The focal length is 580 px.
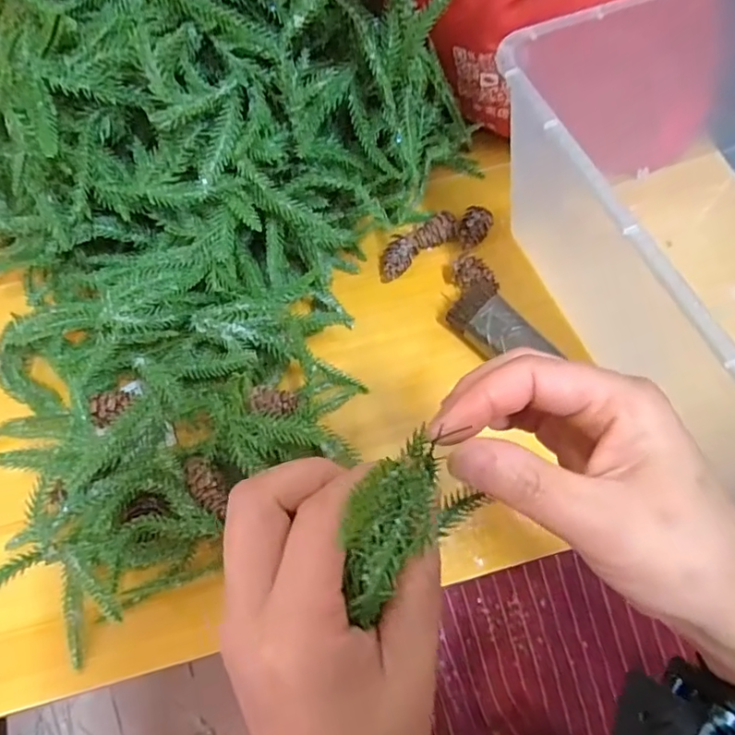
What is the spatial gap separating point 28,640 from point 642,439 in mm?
354

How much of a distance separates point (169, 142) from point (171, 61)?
0.137 feet

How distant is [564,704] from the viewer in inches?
14.19

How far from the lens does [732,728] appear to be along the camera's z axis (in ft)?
0.695

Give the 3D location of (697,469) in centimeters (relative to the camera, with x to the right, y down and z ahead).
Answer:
(10.4, 3.2, 18.3)

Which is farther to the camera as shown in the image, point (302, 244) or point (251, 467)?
point (302, 244)

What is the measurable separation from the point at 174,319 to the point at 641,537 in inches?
11.38

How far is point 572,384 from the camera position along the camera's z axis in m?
0.192

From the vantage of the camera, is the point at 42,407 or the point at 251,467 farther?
the point at 42,407

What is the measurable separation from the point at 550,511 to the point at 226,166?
10.17 inches

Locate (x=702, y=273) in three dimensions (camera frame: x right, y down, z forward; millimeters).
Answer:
(249, -70, 430)

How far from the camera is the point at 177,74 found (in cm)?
31.3

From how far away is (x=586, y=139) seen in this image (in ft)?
1.425

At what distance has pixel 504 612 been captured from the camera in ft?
1.268

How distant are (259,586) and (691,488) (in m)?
0.135

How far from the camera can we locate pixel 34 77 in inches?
12.56

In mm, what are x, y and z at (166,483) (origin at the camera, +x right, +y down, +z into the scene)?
(-112, 65, 324)

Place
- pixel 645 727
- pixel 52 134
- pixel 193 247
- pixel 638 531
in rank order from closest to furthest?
pixel 638 531 < pixel 645 727 < pixel 52 134 < pixel 193 247

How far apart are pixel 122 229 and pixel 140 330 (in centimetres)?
7.4

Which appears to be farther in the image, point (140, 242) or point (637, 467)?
point (140, 242)

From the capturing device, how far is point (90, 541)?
313 millimetres

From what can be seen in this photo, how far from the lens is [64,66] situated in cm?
31.6

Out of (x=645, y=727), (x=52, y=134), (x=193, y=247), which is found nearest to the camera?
(x=645, y=727)
